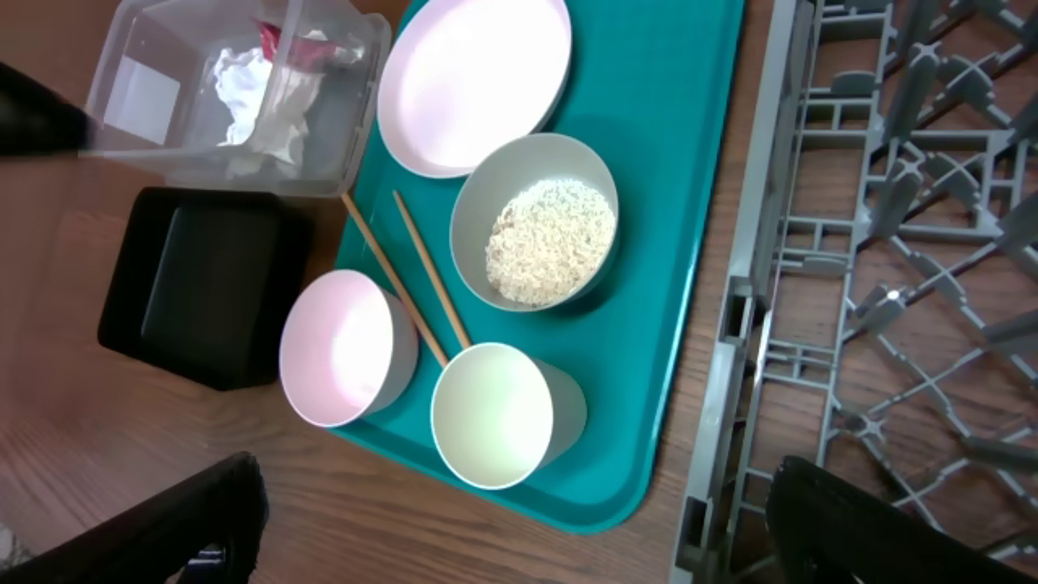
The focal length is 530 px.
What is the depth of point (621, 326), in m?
0.347
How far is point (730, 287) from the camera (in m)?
0.230
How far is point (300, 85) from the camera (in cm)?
43.3
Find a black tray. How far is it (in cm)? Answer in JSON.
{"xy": [205, 284], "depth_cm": 57.7}
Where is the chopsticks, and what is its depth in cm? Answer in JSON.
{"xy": [394, 278], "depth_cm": 43.2}
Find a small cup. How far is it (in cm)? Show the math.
Pixel: (492, 412)
Endpoints: (471, 481), (533, 358)
Size in the image = sqrt((533 - 471)^2 + (481 - 358)^2) = 138 px
Real size: about 7.4 cm
Depth = focal length * real size / size in the image = 530 * 7.4 / 138 = 28.4 cm
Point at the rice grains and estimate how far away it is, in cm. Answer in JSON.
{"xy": [552, 244], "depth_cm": 36.6}
